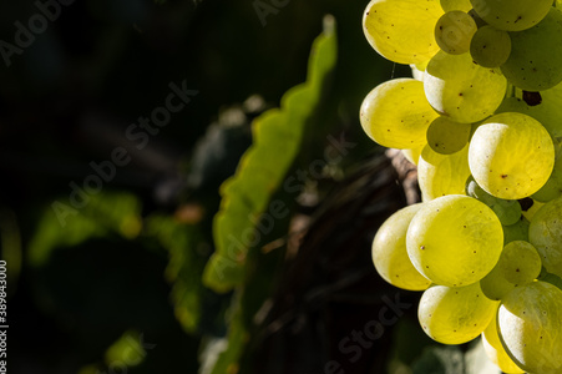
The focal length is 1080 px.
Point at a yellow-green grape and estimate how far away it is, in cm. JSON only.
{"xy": [540, 330], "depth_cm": 19.9}
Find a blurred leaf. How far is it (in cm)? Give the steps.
Location: (267, 166)
Opposite edges: (209, 286), (334, 21)
Size in the image = √((334 − 209)² + (286 − 21)²) = 293 px
Actual size ≈ 7.7 cm
Distance from the camera = focal length × actual size ÷ size in the image = 1080 × 7.7 ÷ 293 = 28.4 cm
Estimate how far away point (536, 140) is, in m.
0.202
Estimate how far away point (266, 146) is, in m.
0.280
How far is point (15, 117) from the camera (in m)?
0.423
